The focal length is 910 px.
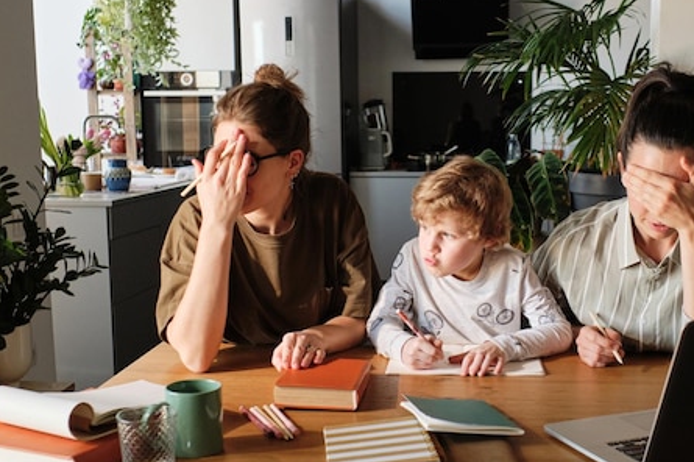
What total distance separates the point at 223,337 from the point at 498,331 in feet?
1.84

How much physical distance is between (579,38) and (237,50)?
3.21 metres

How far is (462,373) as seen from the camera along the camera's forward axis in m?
1.57

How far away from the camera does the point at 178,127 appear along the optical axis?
238 inches

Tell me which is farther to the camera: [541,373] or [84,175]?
[84,175]

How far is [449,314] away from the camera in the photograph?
1835mm

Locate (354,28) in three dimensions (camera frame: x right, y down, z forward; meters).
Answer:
(0.06, -1.41, 6.40)

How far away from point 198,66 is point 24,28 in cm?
328

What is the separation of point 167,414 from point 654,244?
3.47 feet

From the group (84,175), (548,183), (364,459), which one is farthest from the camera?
(84,175)

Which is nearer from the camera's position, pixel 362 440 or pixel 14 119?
pixel 362 440

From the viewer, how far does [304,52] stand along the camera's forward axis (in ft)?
19.2

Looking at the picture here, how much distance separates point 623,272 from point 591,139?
1.51 metres

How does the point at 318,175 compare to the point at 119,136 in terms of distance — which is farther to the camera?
the point at 119,136

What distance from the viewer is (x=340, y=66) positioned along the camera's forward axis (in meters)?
5.87

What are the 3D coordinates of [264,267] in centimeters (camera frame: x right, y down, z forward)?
(-17, 7, 184)

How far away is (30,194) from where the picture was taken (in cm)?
296

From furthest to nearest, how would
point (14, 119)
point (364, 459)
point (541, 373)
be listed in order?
1. point (14, 119)
2. point (541, 373)
3. point (364, 459)

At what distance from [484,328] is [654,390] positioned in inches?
16.8

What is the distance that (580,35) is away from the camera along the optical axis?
3.34 metres

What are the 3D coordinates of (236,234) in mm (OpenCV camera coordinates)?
(-222, 8, 1838)

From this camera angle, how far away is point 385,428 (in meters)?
1.24

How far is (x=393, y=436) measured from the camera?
121 centimetres
